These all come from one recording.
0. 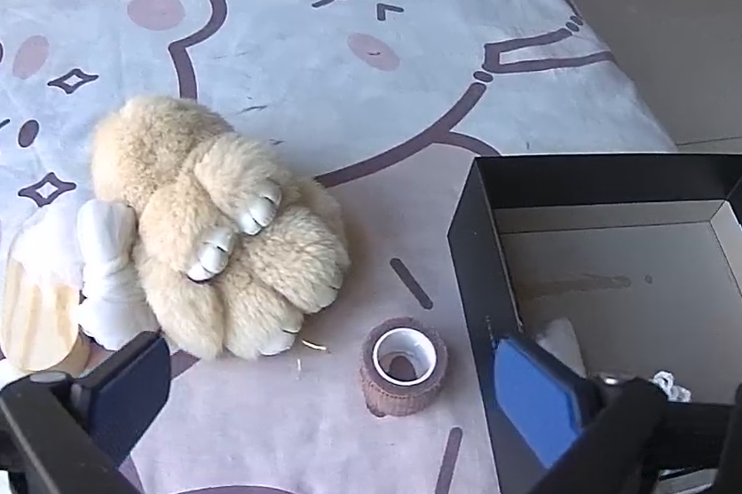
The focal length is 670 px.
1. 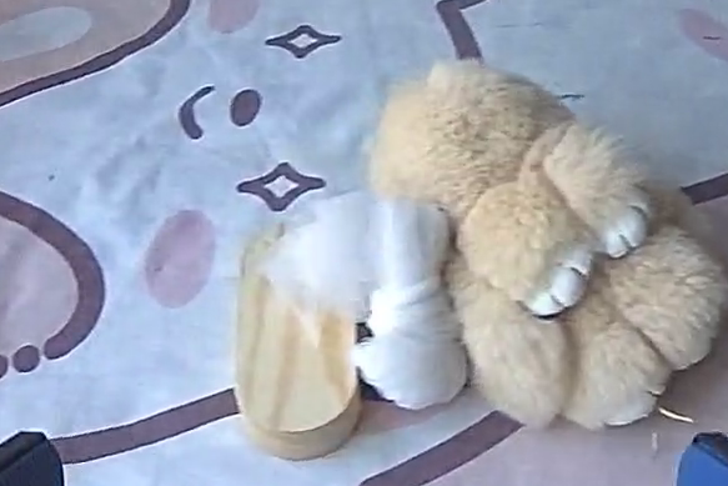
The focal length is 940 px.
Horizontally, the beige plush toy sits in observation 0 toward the left.
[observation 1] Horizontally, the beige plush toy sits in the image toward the right.
